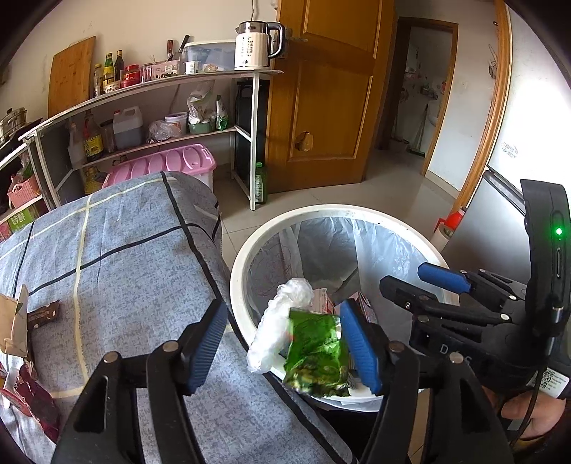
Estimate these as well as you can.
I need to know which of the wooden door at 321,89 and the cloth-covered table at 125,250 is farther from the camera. the wooden door
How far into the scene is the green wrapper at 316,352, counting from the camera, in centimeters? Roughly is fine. approximately 11 cm
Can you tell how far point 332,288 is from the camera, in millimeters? approximately 360 mm
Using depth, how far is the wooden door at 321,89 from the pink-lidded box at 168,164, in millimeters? approximately 860 mm
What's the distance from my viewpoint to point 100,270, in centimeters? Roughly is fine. approximately 19 cm
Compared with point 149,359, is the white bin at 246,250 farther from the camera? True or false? true
